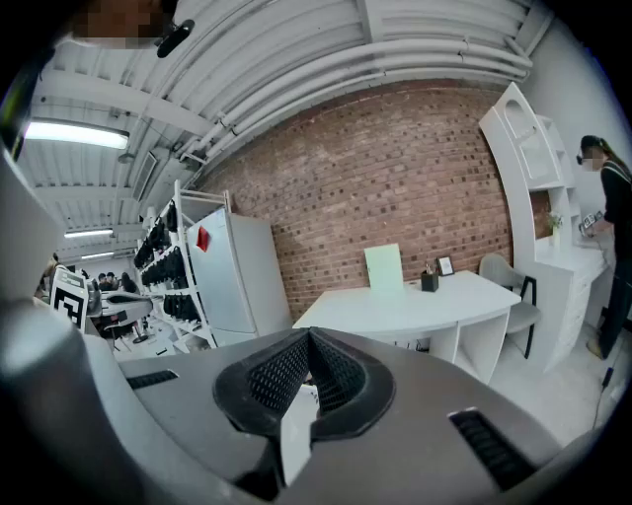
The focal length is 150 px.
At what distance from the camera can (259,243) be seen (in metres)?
1.162

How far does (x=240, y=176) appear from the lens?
1.495 meters

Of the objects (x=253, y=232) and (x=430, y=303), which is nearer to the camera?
(x=430, y=303)

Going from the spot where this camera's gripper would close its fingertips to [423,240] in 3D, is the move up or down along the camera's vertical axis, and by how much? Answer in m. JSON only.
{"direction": "up", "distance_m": 0.164}

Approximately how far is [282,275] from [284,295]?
196mm

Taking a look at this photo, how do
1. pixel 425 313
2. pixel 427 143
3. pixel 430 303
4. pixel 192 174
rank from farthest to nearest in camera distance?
pixel 192 174, pixel 427 143, pixel 430 303, pixel 425 313

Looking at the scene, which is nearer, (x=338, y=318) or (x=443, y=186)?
(x=338, y=318)

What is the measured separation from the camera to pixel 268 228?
1.322m

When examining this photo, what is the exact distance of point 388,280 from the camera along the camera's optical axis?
1.003m

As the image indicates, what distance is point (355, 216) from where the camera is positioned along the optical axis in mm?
1164

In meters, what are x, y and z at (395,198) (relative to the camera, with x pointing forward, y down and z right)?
(1.043, -0.431, 0.618)

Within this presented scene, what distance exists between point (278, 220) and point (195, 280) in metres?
0.931

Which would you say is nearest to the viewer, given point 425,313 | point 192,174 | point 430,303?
point 425,313

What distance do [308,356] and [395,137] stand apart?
1.493 meters

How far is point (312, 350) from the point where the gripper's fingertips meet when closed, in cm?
1.9

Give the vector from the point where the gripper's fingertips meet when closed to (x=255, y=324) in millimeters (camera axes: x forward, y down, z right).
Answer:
(840, 429, -409)

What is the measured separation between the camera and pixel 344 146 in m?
1.105

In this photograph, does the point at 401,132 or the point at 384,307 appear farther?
the point at 401,132

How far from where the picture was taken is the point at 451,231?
927mm

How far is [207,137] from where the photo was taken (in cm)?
109.0

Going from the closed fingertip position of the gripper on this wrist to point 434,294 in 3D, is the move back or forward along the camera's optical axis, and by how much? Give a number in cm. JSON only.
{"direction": "forward", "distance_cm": 64.2}

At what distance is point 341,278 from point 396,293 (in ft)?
1.563

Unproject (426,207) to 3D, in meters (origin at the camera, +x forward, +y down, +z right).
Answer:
(0.975, -0.360, 0.848)

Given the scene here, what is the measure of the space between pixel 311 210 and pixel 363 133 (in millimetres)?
812

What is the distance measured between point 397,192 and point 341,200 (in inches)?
17.75

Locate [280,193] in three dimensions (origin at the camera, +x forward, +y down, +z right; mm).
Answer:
(1353, -578, -327)

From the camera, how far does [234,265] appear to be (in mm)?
878
